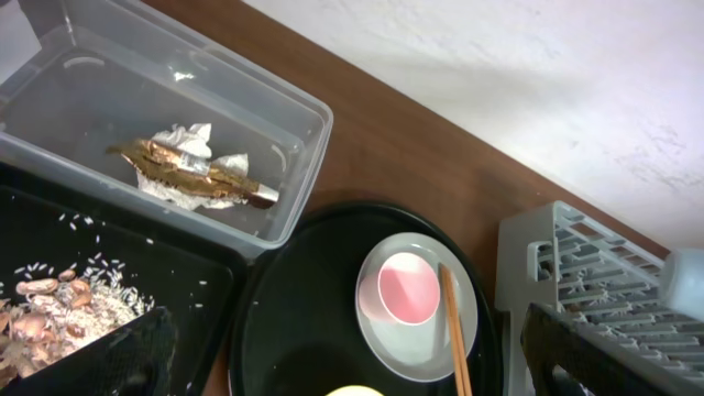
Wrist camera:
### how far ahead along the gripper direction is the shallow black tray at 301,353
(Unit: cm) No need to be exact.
Close to 22 centimeters.

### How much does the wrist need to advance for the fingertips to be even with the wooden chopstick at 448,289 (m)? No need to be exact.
Close to 0.32 meters.

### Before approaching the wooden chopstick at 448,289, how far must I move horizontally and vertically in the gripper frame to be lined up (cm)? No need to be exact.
In the end effector's frame, pointing the fingers straight at the wooden chopstick at 448,289 calls for a shift of 13 centimeters to the right and 26 centimeters down.

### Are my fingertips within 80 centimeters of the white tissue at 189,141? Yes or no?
Yes

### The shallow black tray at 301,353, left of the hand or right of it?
I'm going with left.

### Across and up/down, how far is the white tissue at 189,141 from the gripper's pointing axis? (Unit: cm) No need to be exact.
The in-plane displacement from the gripper axis to the white tissue at 189,141 amounts to 18 centimeters to the left and 4 centimeters down.

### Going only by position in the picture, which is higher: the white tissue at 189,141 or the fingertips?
The white tissue at 189,141 is higher in the picture.

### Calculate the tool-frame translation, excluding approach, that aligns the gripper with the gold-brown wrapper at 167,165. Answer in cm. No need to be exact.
To center the gold-brown wrapper at 167,165 on the tool axis, the gripper moves 19 centimeters to the left and 6 centimeters down.

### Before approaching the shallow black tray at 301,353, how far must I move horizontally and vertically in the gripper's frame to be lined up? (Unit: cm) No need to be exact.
The sideways and vertical offset from the gripper's axis to the shallow black tray at 301,353 is 6 centimeters to the left and 27 centimeters down.

